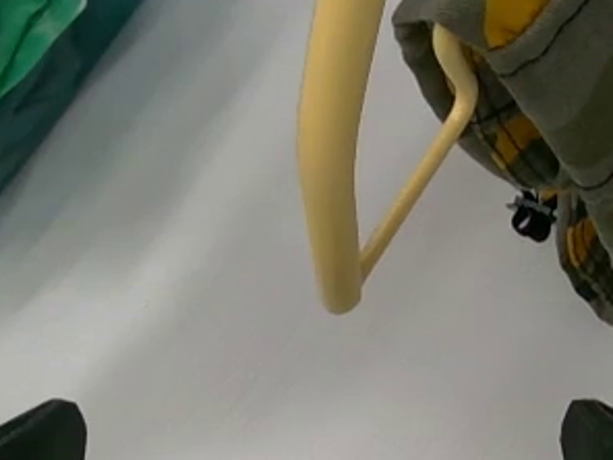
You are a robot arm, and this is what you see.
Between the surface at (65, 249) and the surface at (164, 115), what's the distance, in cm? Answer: 11.6
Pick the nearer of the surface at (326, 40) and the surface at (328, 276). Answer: surface at (326, 40)
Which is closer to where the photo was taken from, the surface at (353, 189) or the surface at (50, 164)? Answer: surface at (353, 189)
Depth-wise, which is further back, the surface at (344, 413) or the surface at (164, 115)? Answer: surface at (164, 115)
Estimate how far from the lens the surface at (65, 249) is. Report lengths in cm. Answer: 57.0
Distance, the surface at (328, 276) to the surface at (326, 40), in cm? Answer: 5.1
